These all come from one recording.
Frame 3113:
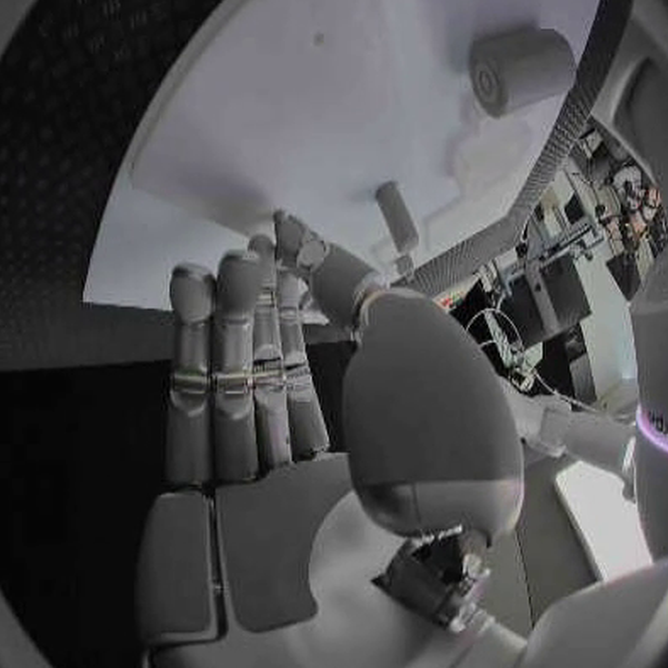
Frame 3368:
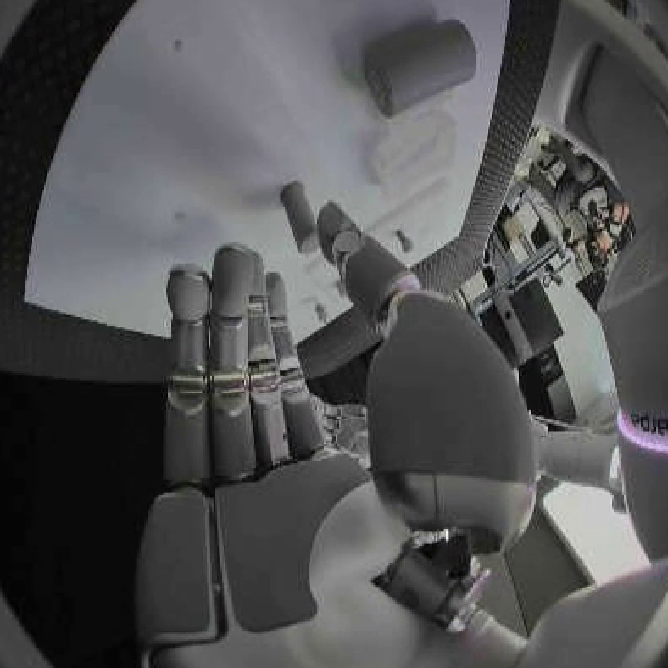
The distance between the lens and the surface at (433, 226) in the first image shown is 237 millimetres.
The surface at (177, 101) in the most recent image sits 63 millimetres from the camera.
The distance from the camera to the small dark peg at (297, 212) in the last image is 127 millimetres.
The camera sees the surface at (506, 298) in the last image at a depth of 1095 millimetres.
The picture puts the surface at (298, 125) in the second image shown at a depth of 102 millimetres.
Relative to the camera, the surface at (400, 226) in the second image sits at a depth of 242 millimetres.
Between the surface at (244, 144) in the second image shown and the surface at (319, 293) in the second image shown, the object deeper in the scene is the surface at (319, 293) in the second image shown.
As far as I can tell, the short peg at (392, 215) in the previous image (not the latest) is 131 millimetres from the camera.
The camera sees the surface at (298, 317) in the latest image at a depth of 325 millimetres.
